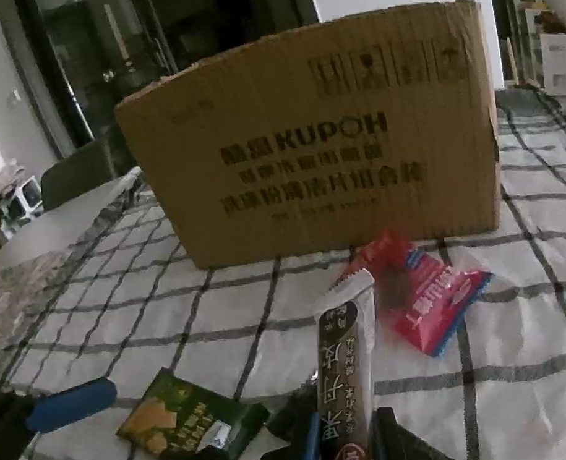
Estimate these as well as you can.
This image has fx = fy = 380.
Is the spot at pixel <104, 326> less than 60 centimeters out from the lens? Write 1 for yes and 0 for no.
1
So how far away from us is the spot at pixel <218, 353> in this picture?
about 22.0 centimeters
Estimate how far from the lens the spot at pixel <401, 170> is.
about 21.7 centimeters
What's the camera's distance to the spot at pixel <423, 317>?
about 17.0 centimeters
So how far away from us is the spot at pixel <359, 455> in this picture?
about 9.2 centimeters
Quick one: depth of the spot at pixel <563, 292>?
about 16.3 centimeters
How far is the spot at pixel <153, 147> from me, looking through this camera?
about 24.7 centimeters
